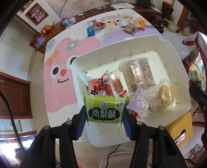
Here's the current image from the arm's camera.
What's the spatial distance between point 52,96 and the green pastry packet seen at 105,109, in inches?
Just about 12.3 inches.
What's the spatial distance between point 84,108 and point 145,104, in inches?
Just about 6.1 inches.
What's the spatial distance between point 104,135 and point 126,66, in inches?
Just about 8.4 inches.
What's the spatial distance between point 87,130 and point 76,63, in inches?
Just about 7.2 inches.
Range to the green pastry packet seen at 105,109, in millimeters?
105 millimeters, roughly.
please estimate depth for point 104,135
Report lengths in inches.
Its depth is about 8.2 inches.
